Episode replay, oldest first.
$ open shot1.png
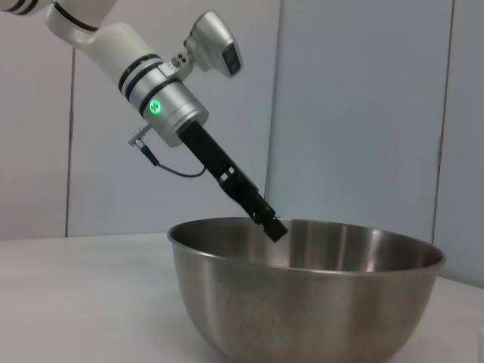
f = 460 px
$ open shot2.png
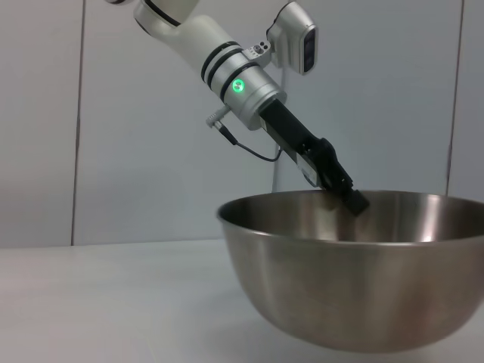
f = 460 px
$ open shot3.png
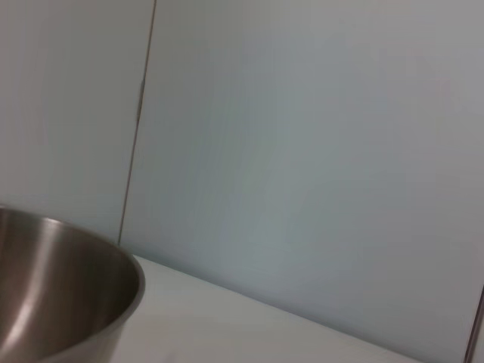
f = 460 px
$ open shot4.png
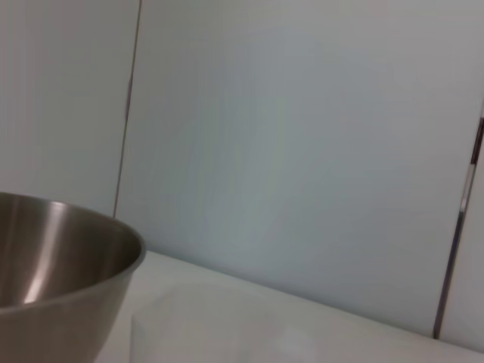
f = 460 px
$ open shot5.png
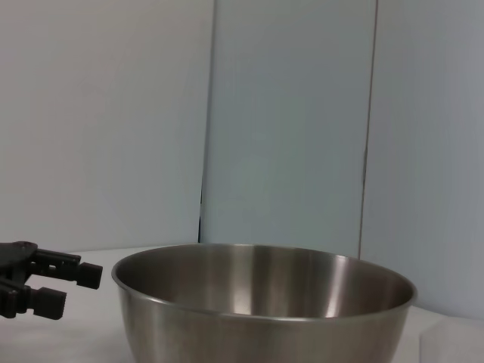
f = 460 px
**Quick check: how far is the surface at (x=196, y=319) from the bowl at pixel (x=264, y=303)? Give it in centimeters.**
19.1 centimetres

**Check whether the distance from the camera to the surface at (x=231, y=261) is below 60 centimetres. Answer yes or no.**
Yes

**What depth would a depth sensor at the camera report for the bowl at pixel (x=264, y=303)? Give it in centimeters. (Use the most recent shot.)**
43.2 centimetres

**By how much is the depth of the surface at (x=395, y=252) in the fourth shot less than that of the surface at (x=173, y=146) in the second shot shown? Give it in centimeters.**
39.4 centimetres

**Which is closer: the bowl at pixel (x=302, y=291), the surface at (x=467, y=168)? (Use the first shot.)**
The bowl at pixel (x=302, y=291)

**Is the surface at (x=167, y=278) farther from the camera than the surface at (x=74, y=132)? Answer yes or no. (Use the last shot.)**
No

